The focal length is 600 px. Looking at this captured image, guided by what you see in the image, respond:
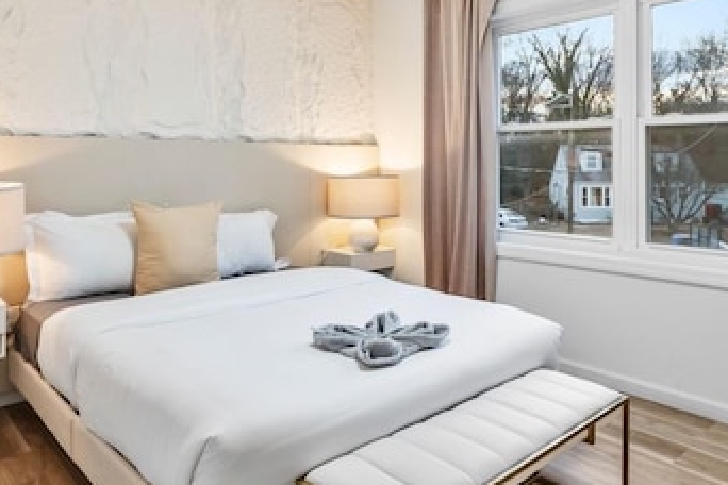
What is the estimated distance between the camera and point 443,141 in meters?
3.80

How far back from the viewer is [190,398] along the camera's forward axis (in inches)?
68.9

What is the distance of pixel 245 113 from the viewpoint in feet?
12.4

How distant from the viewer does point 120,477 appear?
1945mm

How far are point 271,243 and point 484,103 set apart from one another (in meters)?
1.52

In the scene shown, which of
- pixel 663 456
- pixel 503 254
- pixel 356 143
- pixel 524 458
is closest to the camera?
pixel 524 458

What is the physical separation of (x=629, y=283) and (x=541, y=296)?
527mm

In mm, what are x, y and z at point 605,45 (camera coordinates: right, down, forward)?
(1366, -1114, 3212)

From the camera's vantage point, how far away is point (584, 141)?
336cm

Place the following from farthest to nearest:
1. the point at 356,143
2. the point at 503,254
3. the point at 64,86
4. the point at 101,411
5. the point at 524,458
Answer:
the point at 356,143, the point at 503,254, the point at 64,86, the point at 101,411, the point at 524,458

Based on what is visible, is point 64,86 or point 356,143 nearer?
point 64,86

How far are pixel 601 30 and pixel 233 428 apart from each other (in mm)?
2854

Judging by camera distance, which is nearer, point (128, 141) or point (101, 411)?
point (101, 411)

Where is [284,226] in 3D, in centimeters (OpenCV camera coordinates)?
(-52, -13, 401)

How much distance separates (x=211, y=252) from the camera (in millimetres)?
3120

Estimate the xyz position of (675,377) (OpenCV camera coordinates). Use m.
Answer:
(1.54, 0.65, 3.01)

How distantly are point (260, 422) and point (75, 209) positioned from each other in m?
2.08

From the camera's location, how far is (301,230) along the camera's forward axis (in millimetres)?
4101

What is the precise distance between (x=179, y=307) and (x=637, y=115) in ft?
8.05

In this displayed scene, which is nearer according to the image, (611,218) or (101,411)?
(101,411)

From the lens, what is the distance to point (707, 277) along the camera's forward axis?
2.81m

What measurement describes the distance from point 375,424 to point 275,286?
1.28 meters

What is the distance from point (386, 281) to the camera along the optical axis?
10.3 ft
